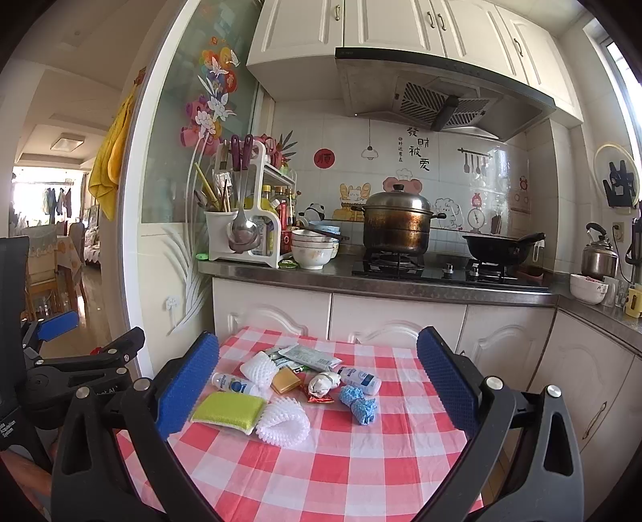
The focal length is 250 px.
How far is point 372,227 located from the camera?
0.857 metres

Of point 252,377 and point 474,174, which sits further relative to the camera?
point 474,174

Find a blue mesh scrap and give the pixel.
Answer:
(358, 404)

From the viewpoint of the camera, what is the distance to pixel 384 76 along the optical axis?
2.338 ft

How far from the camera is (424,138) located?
1.047m

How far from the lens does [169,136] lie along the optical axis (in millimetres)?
566

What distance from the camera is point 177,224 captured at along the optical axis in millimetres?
692

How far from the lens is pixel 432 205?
3.581 feet

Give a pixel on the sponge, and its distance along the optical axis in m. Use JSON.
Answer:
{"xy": [228, 411], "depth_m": 0.344}

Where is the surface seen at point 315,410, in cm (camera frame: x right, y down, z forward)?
(-0.5, 28.7, 41.3)

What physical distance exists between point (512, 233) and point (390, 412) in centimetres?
117.4

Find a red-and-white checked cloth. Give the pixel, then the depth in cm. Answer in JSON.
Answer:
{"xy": [321, 473], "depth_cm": 26.5}

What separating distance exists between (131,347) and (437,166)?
1.295 metres

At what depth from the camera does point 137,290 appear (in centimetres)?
51.4

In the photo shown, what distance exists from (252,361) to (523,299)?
0.793 metres

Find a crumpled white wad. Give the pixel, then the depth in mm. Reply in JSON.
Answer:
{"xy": [323, 382], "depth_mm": 431}

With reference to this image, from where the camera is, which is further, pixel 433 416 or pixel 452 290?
pixel 452 290

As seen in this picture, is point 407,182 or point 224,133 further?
point 407,182

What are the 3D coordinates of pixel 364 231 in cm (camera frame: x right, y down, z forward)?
(17.5, -11.3, 91.0)

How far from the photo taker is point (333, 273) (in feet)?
2.249

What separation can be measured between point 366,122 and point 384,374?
1.132 meters
